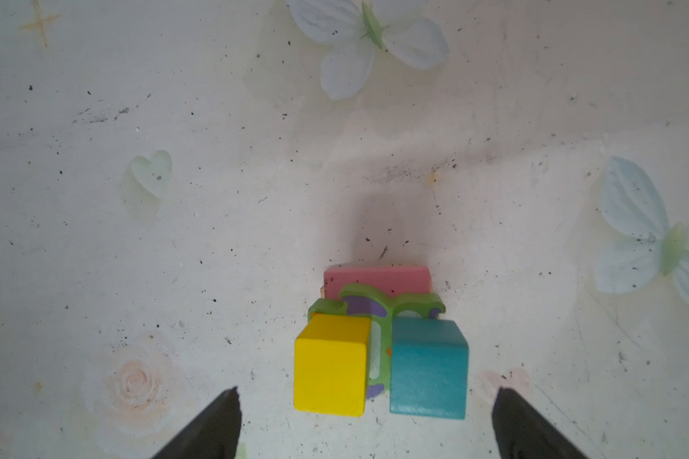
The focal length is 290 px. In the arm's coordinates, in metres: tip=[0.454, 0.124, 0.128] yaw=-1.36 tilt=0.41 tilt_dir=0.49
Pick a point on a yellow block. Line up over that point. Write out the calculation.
Yellow block: at (331, 365)
Where the gripper would land: (371, 368)
Gap right in the image ≈ -0.016 m
Gap up in the image ≈ 0.000 m
Image right, in the arm's axes = (cos(yaw), sin(yaw)) = (cos(-1.36), sin(-1.36)) = (0.209, -0.978)
Image up, in the arm's axes = (-sin(yaw), cos(yaw)) = (0.978, 0.209)
Move = gap right × image right + gap up × image up = -0.016 × (0.209, -0.978) + 0.000 × (0.978, 0.209) = (-0.003, 0.016) m
New position = tip + move = (0.454, 0.124) + (-0.003, 0.016) = (0.451, 0.140) m
Distance to move = √((-0.003)² + 0.016²) = 0.016 m
Lined up to begin with (within 0.02 m)? 0.016 < 0.02, so yes
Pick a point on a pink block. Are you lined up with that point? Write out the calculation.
Pink block: at (378, 279)
Where the gripper would land: (371, 368)
Gap right in the image ≈ -0.001 m
Gap up in the image ≈ 0.024 m
Image right, in the arm's axes = (cos(yaw), sin(yaw)) = (cos(-1.36), sin(-1.36)) = (0.209, -0.978)
Image up, in the arm's axes = (-sin(yaw), cos(yaw)) = (0.978, 0.209)
Move = gap right × image right + gap up × image up = -0.001 × (0.209, -0.978) + 0.024 × (0.978, 0.209) = (0.023, 0.006) m
New position = tip + move = (0.454, 0.124) + (0.023, 0.006) = (0.477, 0.130) m
Distance to move = √(0.023² + 0.006²) = 0.024 m
Lined up (within 0.02 m)? 0.024 ≥ 0.02, so no
